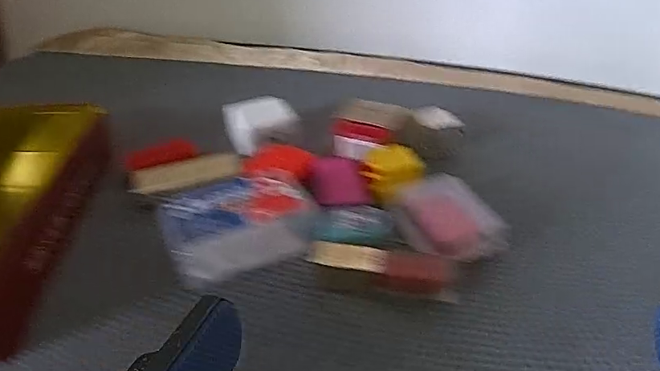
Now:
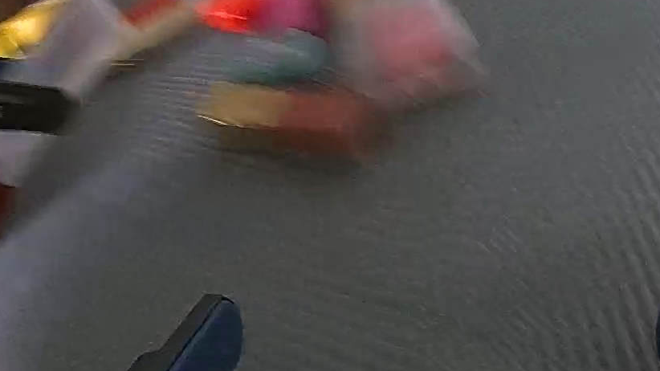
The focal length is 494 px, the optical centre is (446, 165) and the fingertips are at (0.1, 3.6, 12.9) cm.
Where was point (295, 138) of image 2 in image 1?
[396, 282]
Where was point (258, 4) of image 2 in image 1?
[311, 176]
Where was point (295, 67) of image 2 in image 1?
[377, 233]
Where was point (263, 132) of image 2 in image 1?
[369, 276]
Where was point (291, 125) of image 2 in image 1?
[395, 272]
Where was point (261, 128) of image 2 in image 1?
[369, 273]
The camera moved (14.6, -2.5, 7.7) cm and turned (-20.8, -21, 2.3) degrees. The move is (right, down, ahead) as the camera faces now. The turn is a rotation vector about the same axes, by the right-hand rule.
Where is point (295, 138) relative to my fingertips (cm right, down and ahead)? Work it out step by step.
Same point in image 1: (396, 282)
Lens distortion: small
Without the rotation = (396, 282) rotated by (20.8, 21, -2.3) degrees = (583, 97)
Disparity in x = 583 − 295 = 288 px
Pixels from centre = 583 − 446 = 137 px
Depth = (focal length × move right − pixels from centre × move ahead) / disparity = (494 × 14.6 − 137 × 7.7) / 288 = (7212.4 − 1054.9) / 288 = 6157.5 / 288 = 21.4 cm
Right of the camera ≈ -6.7 cm
Down from the camera ≈ -1.2 cm
From the fingertips = (right, down, depth) − fingertips = (-6.7, -1.2, 21.4) − (0.1, 3.6, 12.9) = (-6.8, -4.8, 8.5) cm
Is that point where the fingertips would close? no
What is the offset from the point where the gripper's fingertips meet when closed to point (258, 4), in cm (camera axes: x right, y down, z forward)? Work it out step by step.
Same point in image 1: (311, 176)
Lens distortion: significant, but it mostly cancels in the depth
Without the rotation = (311, 176) rotated by (20.8, 21, -2.3) degrees = (492, -8)
Disparity in x = 492 − 258 = 234 px
Pixels from centre = 492 − 446 = 46 px
Depth = (focal length × move right − pixels from centre × move ahead) / disparity = (494 × 14.6 − 46 × 7.7) / 234 = (7212.4 − 354.2) / 234 = 6858.2 / 234 = 29.3 cm
Right of the camera ≈ -12.2 cm
Down from the camera ≈ -10.5 cm
From the fingertips = (right, down, depth) − fingertips = (-12.2, -10.5, 29.3) − (0.1, 3.6, 12.9) = (-12.3, -14.1, 16.4) cm
Is that point where the fingertips would close? no
